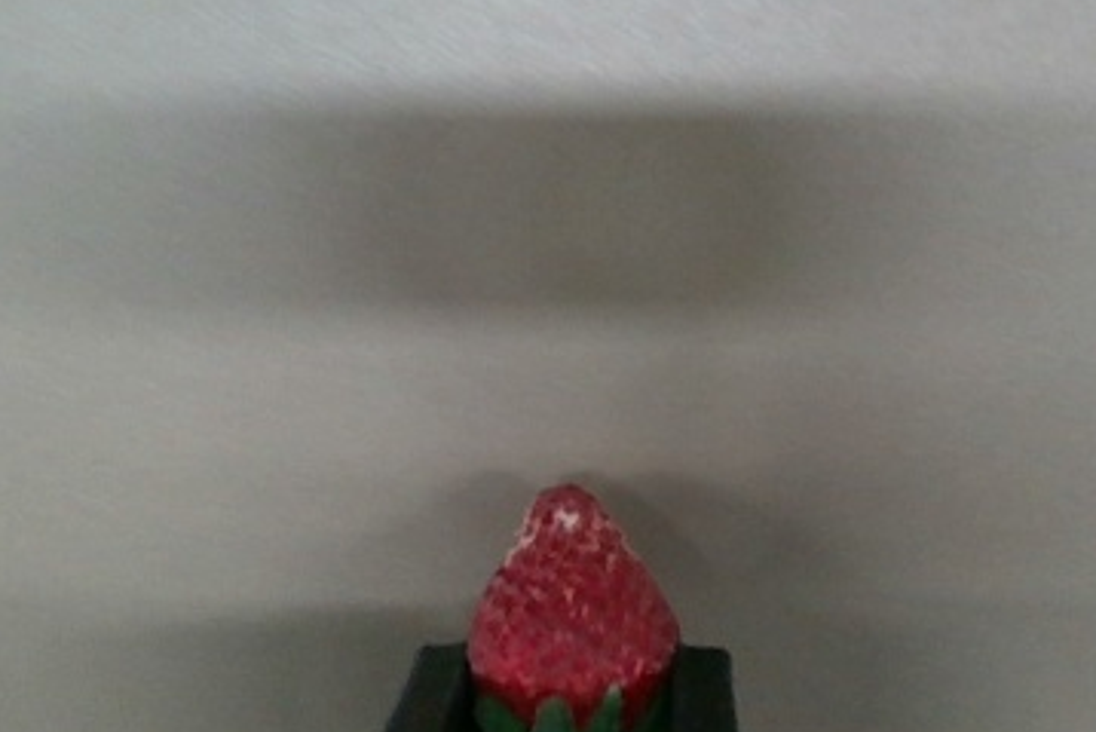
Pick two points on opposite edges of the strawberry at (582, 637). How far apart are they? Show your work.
Physical span ≈ 2.6 cm
Edges: (469, 637), (678, 637)
Span in pixels = 678 − 469 = 209 px
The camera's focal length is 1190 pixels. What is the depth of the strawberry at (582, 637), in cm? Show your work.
Distance from the camera = focal length × physical span ÷ span in pixels = 1190 × 2.6 ÷ 209 = 14.8 cm
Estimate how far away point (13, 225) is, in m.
0.16
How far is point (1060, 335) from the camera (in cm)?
16.2
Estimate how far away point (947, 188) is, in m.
0.16
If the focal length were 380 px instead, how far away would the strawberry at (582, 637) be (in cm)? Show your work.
Distance from the camera = focal length × physical span ÷ span in pixels = 380 × 2.6 ÷ 209 = 4.7 cm
